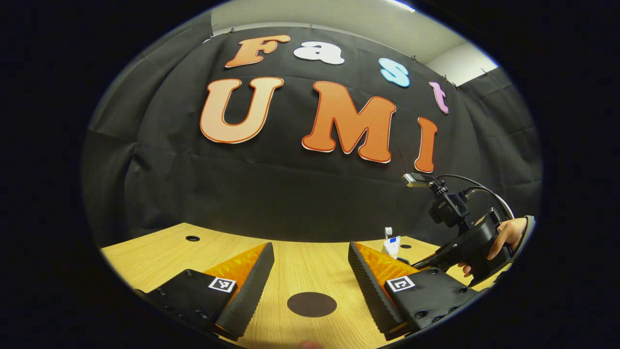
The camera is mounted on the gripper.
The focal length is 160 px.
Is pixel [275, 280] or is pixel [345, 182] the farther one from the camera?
Pixel [345, 182].
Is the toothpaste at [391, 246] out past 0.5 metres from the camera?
No.
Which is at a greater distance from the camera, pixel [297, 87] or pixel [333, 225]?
Pixel [333, 225].
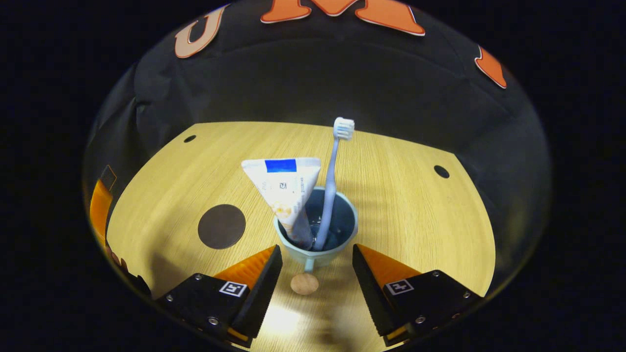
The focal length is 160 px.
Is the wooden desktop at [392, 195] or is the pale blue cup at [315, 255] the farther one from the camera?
The wooden desktop.
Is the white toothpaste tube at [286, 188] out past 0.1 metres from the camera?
No.
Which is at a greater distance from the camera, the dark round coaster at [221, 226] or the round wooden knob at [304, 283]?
The dark round coaster.
